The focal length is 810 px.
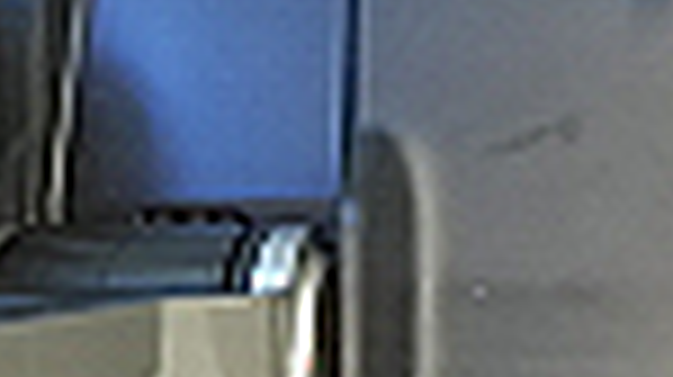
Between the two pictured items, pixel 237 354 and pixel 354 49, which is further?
pixel 354 49

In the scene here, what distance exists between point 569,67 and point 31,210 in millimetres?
301

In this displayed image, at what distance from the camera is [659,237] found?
0.382 m

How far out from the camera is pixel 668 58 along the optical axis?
392mm

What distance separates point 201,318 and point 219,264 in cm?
5.8

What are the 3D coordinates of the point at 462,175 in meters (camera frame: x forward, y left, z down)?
(0.397, -0.057, -0.006)

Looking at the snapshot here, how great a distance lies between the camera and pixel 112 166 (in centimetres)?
47.3

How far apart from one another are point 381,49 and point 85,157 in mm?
190

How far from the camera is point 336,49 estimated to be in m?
0.453

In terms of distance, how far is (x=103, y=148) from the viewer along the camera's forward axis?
0.476 m

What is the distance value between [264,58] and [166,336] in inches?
9.33

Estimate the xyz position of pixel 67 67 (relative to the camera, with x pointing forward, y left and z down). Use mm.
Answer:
(485, 166, -76)

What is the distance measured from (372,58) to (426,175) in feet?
0.214

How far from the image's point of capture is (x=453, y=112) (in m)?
0.403

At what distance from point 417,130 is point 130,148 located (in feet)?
0.572

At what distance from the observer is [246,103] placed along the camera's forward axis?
0.463 metres

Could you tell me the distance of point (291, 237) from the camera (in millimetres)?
362

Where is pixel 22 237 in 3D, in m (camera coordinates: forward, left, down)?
(0.386, 0.156, 0.024)

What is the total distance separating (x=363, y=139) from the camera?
0.403 metres

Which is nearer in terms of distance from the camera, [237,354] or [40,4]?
[237,354]
